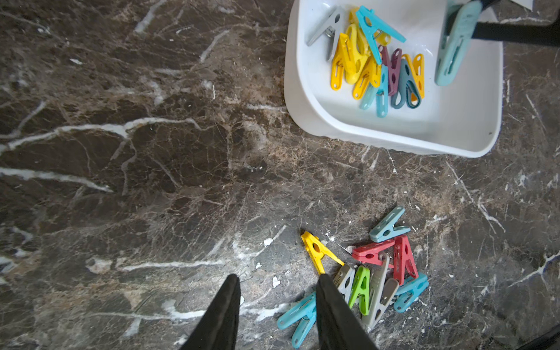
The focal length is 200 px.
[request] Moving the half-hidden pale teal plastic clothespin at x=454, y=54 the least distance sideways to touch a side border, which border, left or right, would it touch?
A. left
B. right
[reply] B
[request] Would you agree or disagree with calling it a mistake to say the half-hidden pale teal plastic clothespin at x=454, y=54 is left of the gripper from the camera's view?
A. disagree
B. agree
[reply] B
